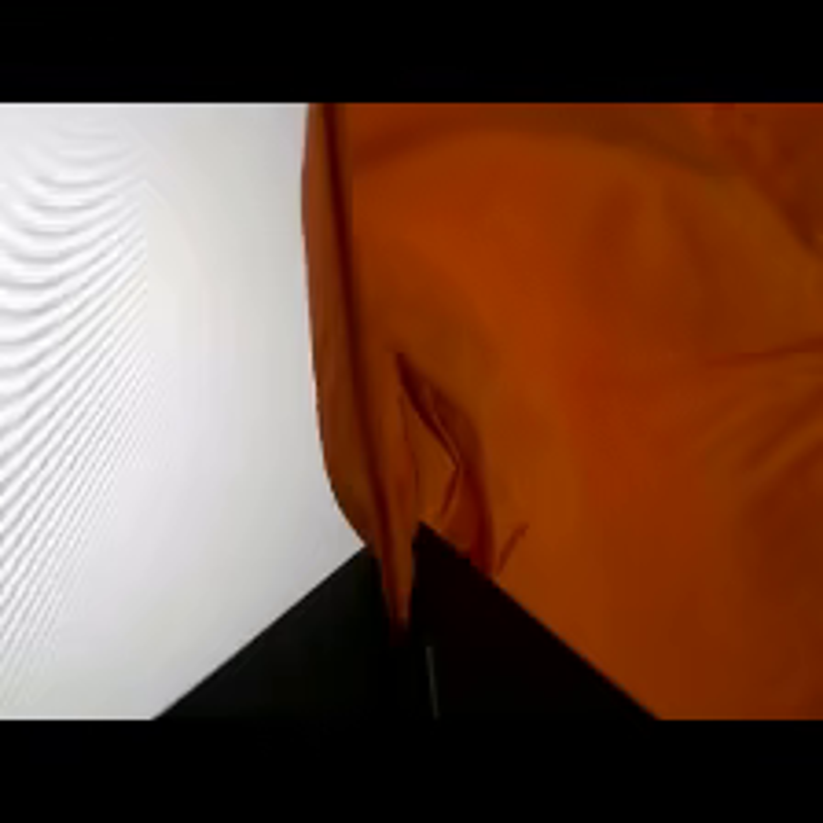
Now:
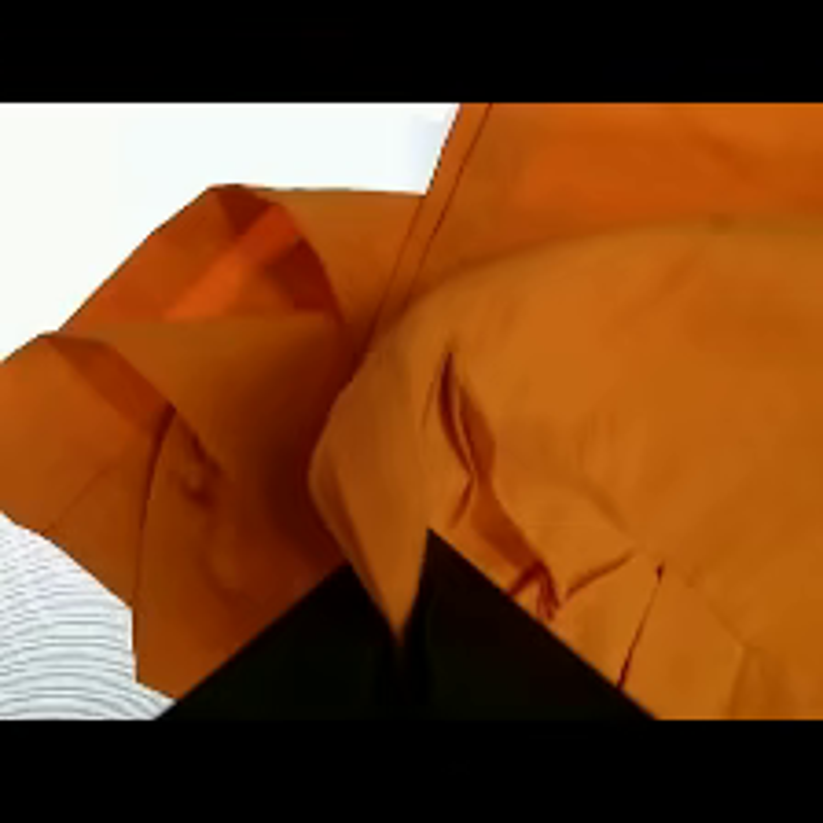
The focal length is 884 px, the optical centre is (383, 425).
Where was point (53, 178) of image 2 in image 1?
[90, 364]
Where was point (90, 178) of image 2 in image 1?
[116, 366]
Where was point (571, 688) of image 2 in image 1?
on the gripper
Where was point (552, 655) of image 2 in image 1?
on the gripper
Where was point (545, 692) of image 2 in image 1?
on the gripper
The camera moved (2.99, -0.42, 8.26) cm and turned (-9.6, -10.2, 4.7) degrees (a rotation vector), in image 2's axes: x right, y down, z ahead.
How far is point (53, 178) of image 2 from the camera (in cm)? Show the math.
In image 1: (90, 364)
Lens distortion: small
With the camera's turn undone = (90, 364) rotated by (9.6, 10.2, -4.7) degrees = (242, 235)
Parallax in x = 242 - 53 = 189 px
Pixels from centre = 242 - 383 = -141 px
Depth = (focal length * move right - pixels from centre * move ahead) / parallax = (884 * 2.99 - (-141) * 8.26) / 189 = (2643.16 - (-1164.66)) / 189 = 3807.82 / 189 = 20.1 cm
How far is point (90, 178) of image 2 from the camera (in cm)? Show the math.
In image 1: (116, 366)
Lens distortion: small
With the camera's turn undone = (116, 366) rotated by (9.6, 10.2, -4.7) degrees = (267, 235)
Parallax in x = 267 - 90 = 177 px
Pixels from centre = 267 - 383 = -116 px
Depth = (focal length * move right - pixels from centre * move ahead) / parallax = (884 * 2.99 - (-116) * 8.26) / 177 = (2643.16 - (-958.16)) / 177 = 3601.32 / 177 = 20.3 cm
